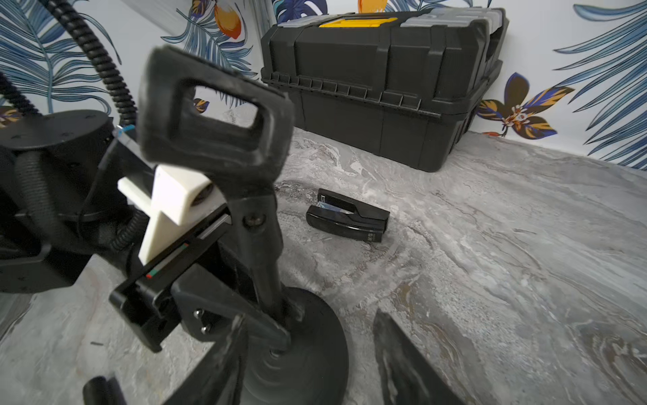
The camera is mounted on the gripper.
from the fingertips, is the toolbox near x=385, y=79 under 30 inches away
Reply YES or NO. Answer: YES.
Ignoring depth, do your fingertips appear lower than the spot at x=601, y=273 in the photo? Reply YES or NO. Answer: YES.
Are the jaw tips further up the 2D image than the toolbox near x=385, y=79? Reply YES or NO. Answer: NO.
